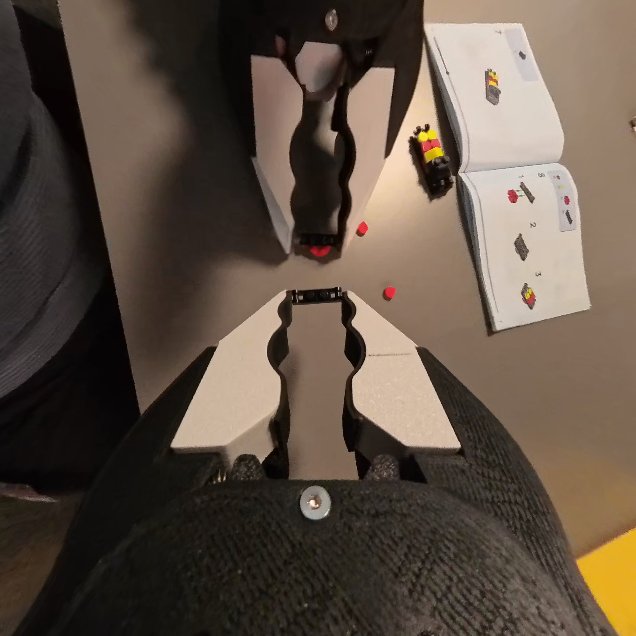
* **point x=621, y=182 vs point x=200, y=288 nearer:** Point x=200, y=288.
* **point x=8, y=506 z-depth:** 73 cm.
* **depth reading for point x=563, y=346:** 23 cm.
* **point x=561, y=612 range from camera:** 4 cm.
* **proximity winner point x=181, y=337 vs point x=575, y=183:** Point x=181, y=337.
